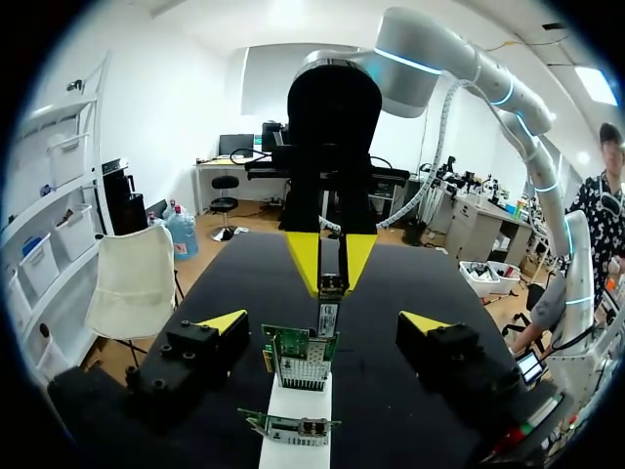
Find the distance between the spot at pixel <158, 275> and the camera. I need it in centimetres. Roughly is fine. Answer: About 80 centimetres.
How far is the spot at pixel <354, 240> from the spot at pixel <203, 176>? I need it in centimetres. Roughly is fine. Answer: About 296 centimetres.
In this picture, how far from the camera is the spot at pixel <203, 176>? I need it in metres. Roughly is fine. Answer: About 2.43 metres.
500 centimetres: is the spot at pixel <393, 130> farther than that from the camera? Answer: No.
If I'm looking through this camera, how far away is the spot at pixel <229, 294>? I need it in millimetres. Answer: About 370 millimetres.
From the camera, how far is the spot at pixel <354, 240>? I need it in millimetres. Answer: About 152 millimetres.
